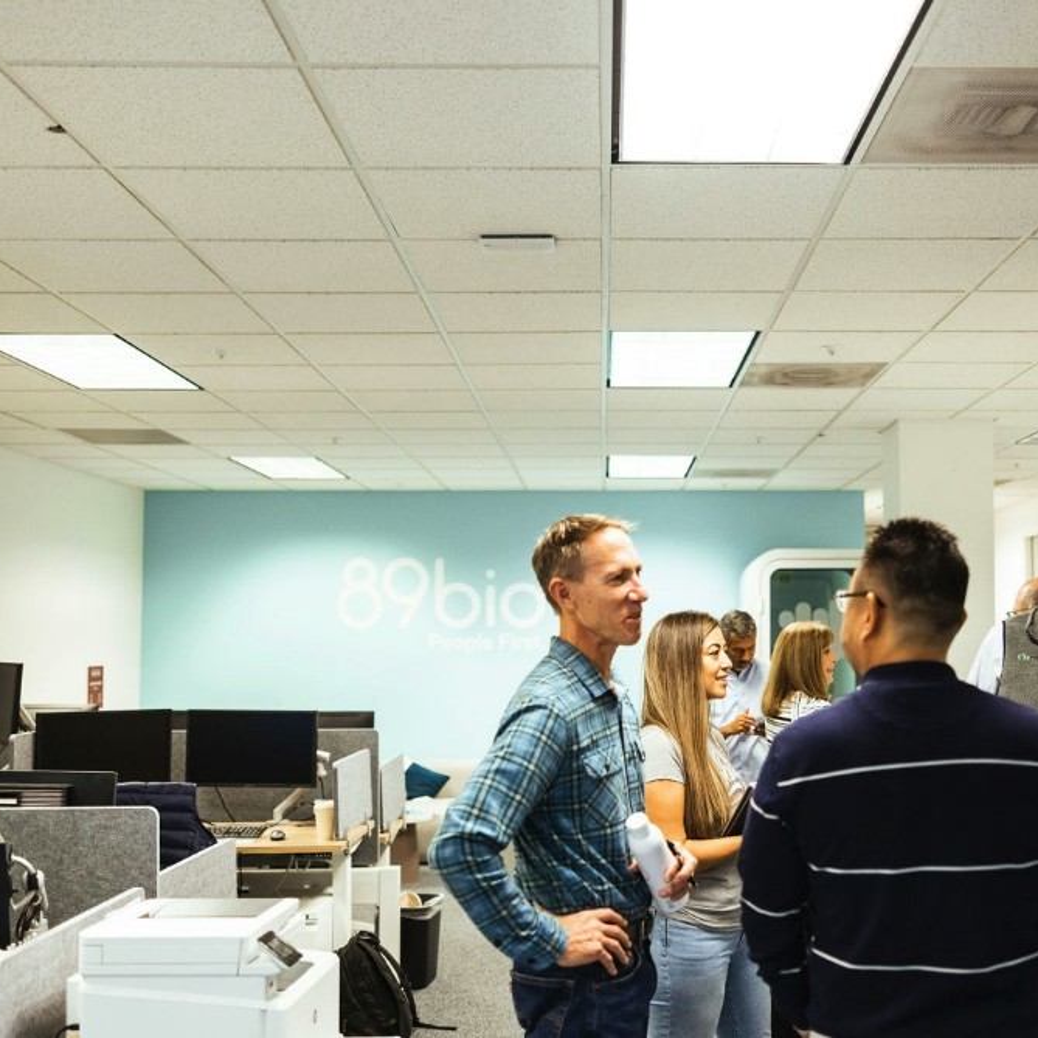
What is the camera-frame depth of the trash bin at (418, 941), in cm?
498.0
